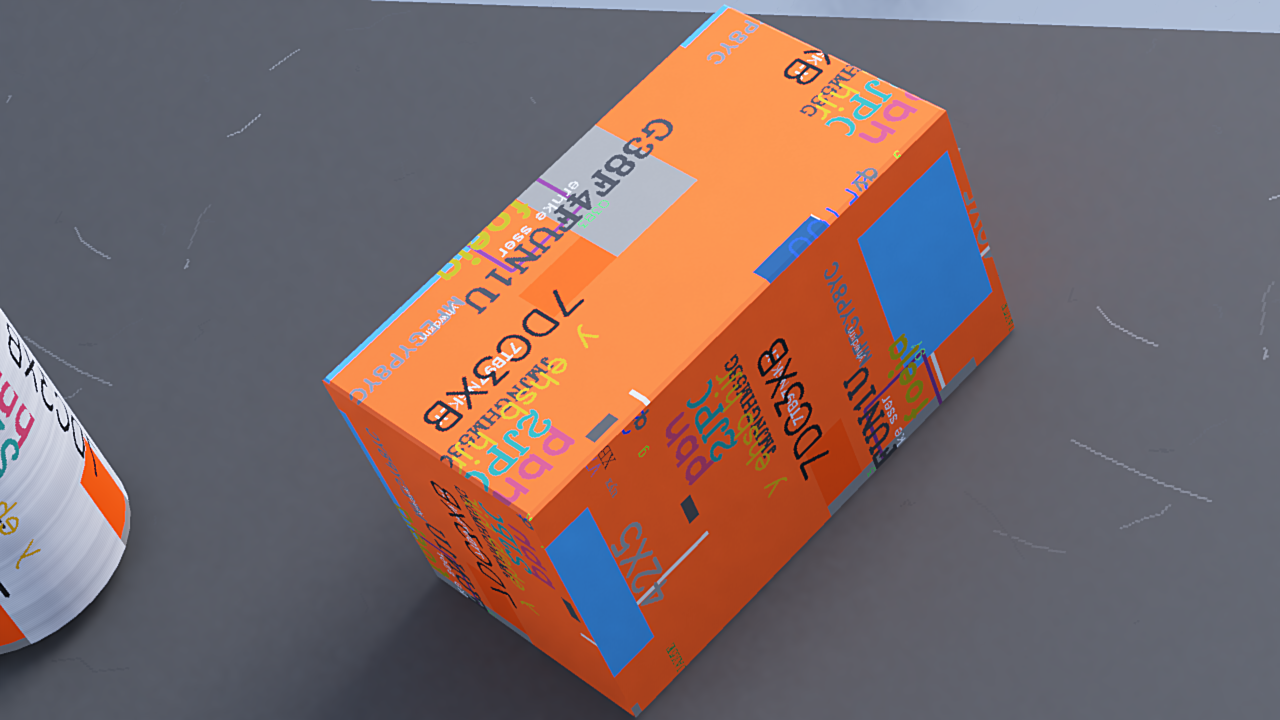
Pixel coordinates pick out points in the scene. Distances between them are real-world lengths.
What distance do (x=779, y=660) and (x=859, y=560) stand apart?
0.029 m

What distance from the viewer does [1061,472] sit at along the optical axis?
64.2 cm

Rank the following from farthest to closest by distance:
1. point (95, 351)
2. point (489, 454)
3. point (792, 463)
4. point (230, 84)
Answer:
point (230, 84)
point (95, 351)
point (792, 463)
point (489, 454)

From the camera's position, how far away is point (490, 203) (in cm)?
74.8

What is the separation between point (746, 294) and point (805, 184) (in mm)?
30

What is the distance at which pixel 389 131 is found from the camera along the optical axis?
777 mm

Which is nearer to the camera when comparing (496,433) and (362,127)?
(496,433)

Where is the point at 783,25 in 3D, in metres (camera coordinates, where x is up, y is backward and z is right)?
(0.085, -0.758, 0.036)

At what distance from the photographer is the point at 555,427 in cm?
59.5

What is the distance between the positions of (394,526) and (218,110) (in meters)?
0.165

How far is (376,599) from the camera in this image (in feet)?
2.219

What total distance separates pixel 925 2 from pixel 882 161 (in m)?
1.551

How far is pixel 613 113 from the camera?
25.51 inches

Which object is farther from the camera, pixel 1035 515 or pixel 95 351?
pixel 95 351

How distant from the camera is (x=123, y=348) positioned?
2.475 feet

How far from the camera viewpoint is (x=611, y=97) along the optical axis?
2.494 feet

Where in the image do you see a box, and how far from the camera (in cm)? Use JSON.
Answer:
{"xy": [680, 351], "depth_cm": 59.8}

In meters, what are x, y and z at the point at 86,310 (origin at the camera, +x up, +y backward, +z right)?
(0.013, -0.768, -0.142)
